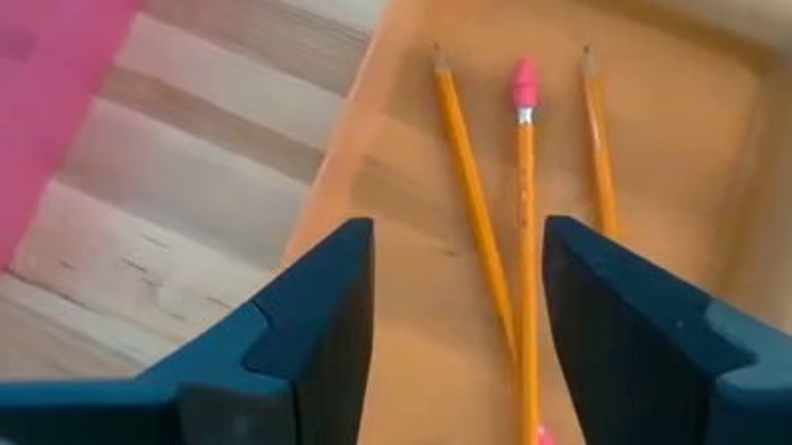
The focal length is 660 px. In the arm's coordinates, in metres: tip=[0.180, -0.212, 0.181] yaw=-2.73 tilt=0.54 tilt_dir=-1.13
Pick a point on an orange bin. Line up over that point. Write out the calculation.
Orange bin: at (716, 152)
Going straight down, the gripper lands at: (436, 250)
Error right in the image: about 0.133 m
Error up in the image: about 0.047 m
Image right, in the arm's axes = (cos(yaw), sin(yaw)) = (cos(-2.73), sin(-2.73)) = (-0.916, -0.400)
Image up, in the arm's axes = (-sin(yaw), cos(yaw)) = (0.400, -0.916)
Move = error right * image right + error up * image up = 0.133 * (-0.916, -0.400) + 0.047 * (0.400, -0.916) = (-0.103, -0.096) m
New position = tip + move = (0.180, -0.212) + (-0.103, -0.096) = (0.077, -0.308) m
Distance to move = sqrt((-0.103)^2 + (-0.096)^2) = 0.141 m
Already lined up (within 0.02 m)? 0.141 >= 0.02, so no
